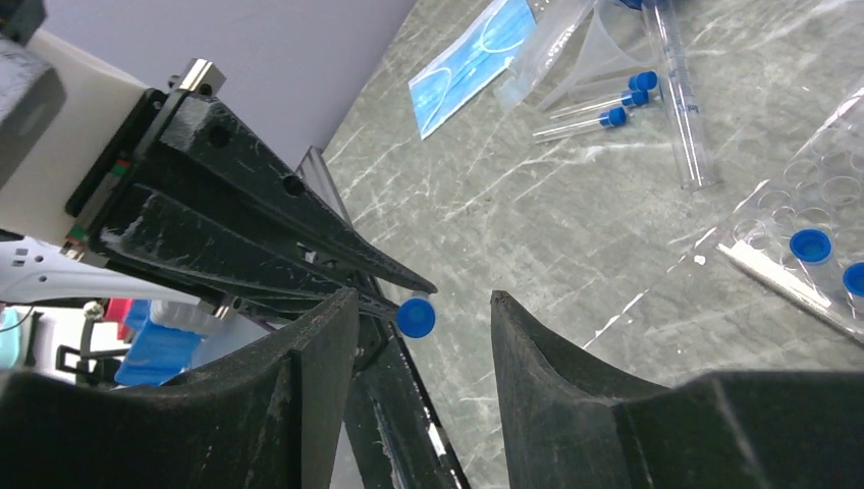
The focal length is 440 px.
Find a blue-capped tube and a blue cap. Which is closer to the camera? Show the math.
Blue-capped tube: pixel (589, 122), depth ≈ 36.1 cm
Blue cap: pixel (415, 315), depth ≈ 14.6 cm
Comparison: 14.6 < 36.1
Closer to the camera: blue cap
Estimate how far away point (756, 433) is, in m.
0.03
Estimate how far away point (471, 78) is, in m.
0.49
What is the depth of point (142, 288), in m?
0.41
